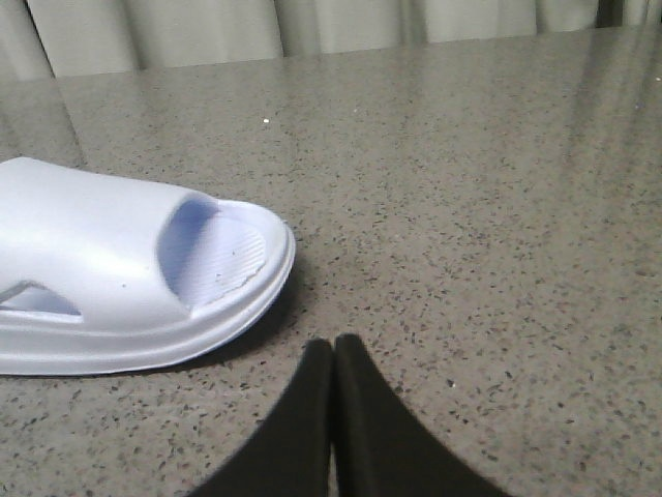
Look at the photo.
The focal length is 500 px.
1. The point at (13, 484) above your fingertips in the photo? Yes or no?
No.
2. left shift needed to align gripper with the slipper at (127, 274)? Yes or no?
Yes.
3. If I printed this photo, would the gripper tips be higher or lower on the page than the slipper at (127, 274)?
Lower.
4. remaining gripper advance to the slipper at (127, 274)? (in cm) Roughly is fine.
7
